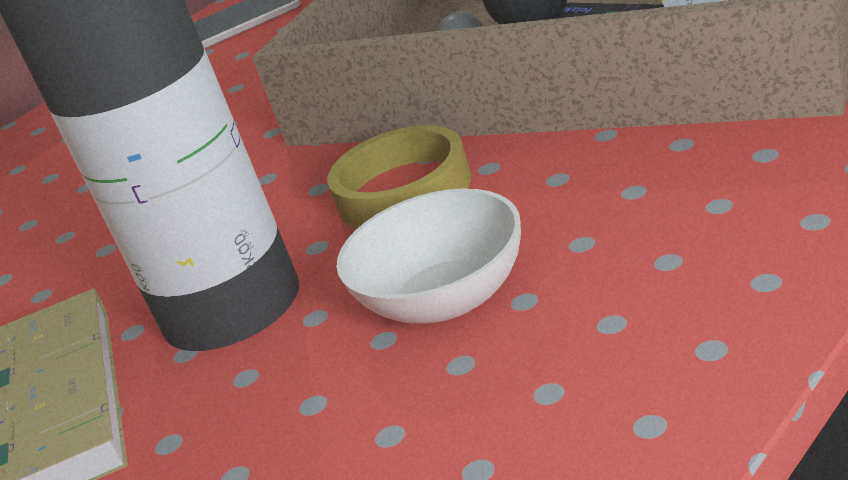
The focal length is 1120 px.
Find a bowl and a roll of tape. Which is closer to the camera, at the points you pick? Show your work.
Bowl: pixel (432, 255), depth ≈ 64.8 cm
Roll of tape: pixel (391, 157), depth ≈ 76.7 cm
Comparison: 64.8 < 76.7
Closer: bowl
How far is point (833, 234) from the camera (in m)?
0.57
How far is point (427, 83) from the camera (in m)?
0.77
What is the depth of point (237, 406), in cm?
59.1
